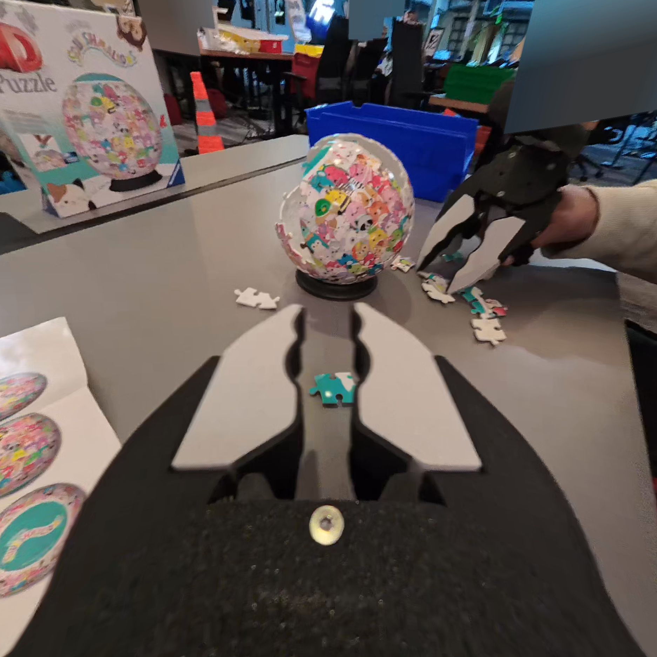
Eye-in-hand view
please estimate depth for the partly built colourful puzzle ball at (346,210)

~20.9 cm

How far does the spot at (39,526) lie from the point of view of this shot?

~14.2 cm

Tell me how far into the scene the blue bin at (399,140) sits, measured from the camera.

~46.1 cm

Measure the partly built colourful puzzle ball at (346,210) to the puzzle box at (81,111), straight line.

~37.6 cm

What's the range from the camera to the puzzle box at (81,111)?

~34.1 cm

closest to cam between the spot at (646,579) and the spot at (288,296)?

the spot at (646,579)

